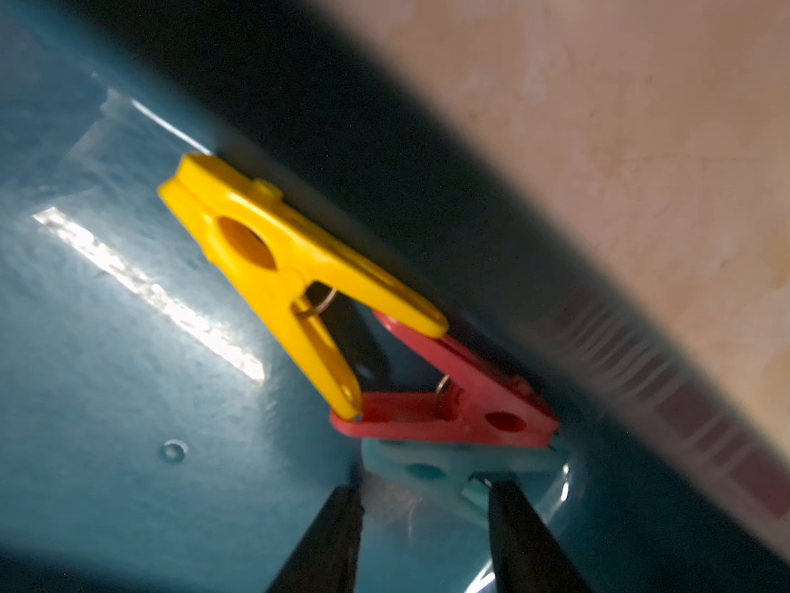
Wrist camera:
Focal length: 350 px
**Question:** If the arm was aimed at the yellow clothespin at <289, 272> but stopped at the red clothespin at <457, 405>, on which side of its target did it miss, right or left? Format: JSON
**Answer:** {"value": "right"}

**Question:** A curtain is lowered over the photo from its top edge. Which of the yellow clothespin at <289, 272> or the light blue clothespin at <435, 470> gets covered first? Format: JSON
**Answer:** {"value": "the yellow clothespin"}

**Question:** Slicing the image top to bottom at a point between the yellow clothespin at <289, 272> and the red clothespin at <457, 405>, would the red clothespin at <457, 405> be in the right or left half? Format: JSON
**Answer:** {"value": "right"}

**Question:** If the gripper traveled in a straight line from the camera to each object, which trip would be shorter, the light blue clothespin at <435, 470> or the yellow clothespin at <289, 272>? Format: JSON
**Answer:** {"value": "the yellow clothespin"}

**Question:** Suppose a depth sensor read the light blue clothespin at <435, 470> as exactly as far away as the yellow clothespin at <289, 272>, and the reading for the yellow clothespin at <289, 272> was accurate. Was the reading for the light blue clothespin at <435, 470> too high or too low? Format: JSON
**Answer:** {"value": "too low"}

